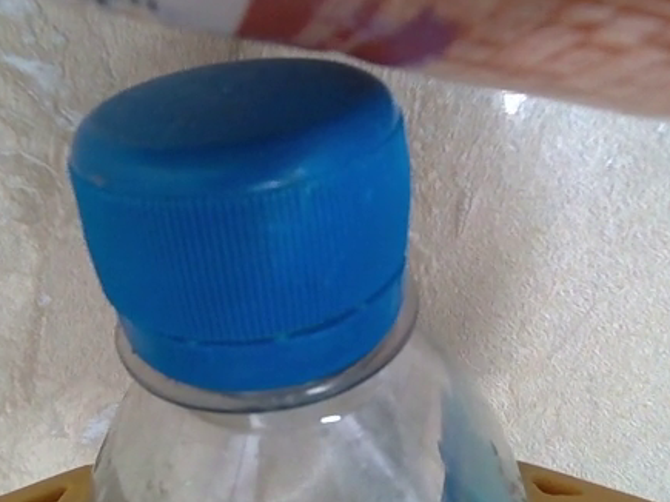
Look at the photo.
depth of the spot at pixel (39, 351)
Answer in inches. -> 4 inches
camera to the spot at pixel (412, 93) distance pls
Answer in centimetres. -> 8 centimetres
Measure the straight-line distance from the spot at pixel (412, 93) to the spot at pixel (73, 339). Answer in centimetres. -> 7 centimetres
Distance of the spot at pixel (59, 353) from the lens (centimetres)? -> 10 centimetres
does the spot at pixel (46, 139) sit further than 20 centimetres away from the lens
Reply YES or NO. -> NO
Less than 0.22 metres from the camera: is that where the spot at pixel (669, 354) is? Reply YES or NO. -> YES
